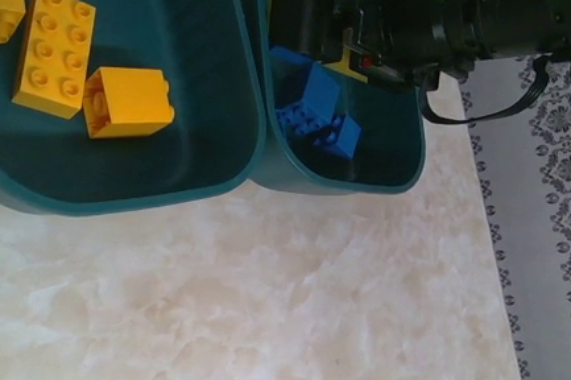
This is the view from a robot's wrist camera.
> Passing an item from the spot of the orange-yellow cube near (125,100) to the spot of the blue block near (336,140), which image direction does it move: left or right?
right
> If the arm was aimed at the orange-yellow cube near (125,100) but stopped at the blue block near (336,140), on which side of its target did it miss, left or right?
right
